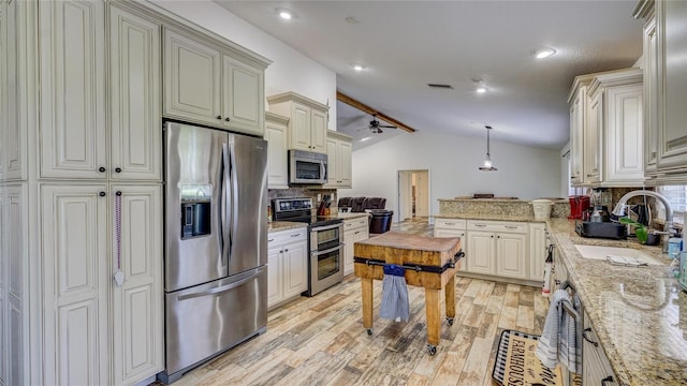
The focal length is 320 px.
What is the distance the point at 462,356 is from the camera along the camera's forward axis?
2.53 metres

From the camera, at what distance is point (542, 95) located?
4250 mm

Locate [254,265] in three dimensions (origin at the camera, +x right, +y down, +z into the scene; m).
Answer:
(-0.78, 0.64, 2.82)

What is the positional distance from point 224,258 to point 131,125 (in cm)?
114

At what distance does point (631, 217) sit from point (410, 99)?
3833 millimetres

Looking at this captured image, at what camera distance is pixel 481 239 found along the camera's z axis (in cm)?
443

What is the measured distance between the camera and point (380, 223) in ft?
28.4

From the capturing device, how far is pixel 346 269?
186 inches

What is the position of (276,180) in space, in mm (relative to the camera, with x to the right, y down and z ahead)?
(-789, -145, 3781)

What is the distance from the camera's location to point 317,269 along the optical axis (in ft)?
13.0

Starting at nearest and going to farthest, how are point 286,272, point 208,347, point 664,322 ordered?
point 664,322
point 208,347
point 286,272

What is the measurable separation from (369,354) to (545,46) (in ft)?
9.69

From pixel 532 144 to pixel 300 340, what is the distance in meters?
9.60

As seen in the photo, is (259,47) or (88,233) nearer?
(88,233)

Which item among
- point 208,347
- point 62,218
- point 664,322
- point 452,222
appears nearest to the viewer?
point 664,322

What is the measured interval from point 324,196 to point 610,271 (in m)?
3.75

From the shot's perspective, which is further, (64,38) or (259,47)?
(259,47)

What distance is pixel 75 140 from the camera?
70.1 inches

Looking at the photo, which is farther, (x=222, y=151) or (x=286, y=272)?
(x=286, y=272)

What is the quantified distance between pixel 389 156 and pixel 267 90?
860cm

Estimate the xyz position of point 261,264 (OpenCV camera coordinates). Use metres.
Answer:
(-0.74, 0.64, 2.90)

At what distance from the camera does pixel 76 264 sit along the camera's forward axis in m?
1.79

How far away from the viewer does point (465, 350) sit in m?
2.62
